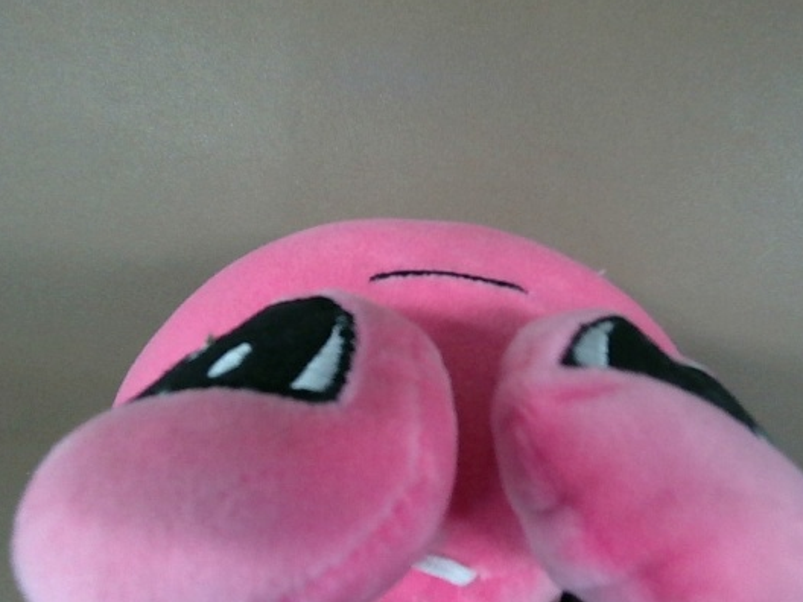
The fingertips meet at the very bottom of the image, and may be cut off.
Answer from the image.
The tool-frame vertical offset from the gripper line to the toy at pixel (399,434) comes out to 5.6 centimetres up.
